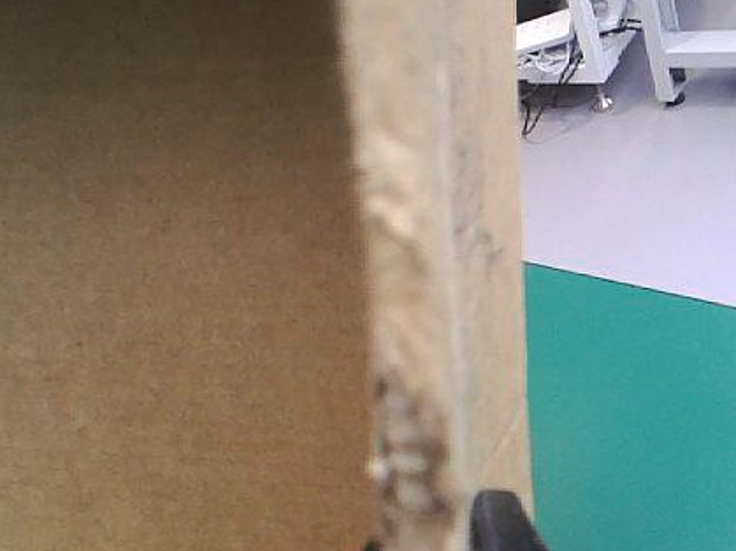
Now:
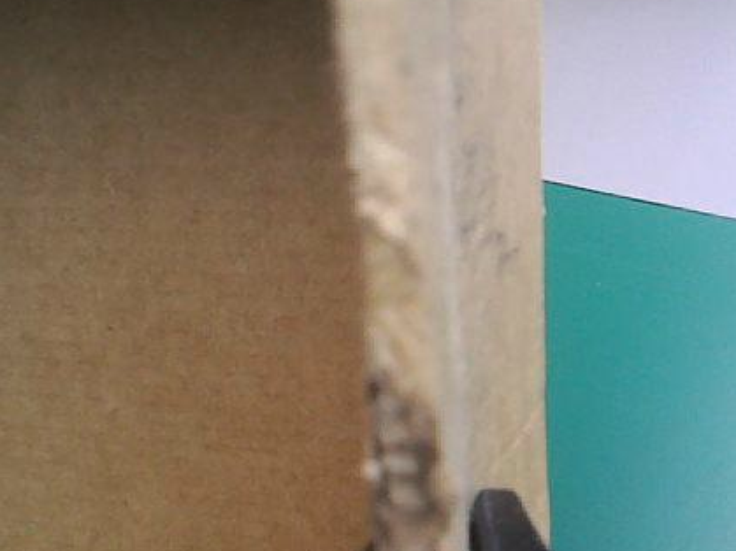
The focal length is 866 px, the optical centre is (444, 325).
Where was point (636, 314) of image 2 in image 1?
out of view
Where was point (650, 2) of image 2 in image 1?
out of view
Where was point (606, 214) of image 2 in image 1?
[716, 321]
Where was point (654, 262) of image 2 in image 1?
out of view
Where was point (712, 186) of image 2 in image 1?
out of view
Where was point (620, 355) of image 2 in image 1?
[727, 438]
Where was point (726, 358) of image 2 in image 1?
out of view
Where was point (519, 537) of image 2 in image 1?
on the gripper
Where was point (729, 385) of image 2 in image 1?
out of view
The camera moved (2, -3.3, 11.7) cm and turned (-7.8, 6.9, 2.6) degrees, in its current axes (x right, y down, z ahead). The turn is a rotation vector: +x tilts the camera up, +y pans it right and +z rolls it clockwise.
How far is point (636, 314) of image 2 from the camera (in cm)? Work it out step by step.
In image 1: out of view, so can't triangulate
Estimated depth ≈ 55.3 cm
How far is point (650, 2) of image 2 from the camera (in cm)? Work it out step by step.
In image 1: out of view, so can't triangulate
Estimated depth ≈ 165.5 cm
